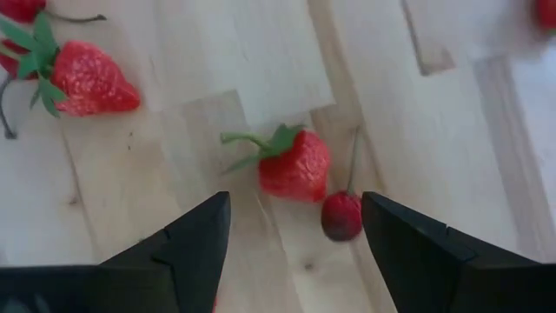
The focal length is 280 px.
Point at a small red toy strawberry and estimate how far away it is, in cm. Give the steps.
Location: (292, 157)
Edge pixels: (271, 194), (277, 129)
Size in the image = √((277 - 271)² + (194 - 129)²) = 65 px
True size ≈ 2.7 cm
Depth = focal length · true size / size in the image = 280 · 2.7 / 65 = 11.6 cm
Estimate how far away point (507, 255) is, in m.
0.061
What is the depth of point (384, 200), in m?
0.098
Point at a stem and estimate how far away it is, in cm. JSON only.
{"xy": [356, 142], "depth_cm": 13.7}
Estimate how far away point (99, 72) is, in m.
0.116
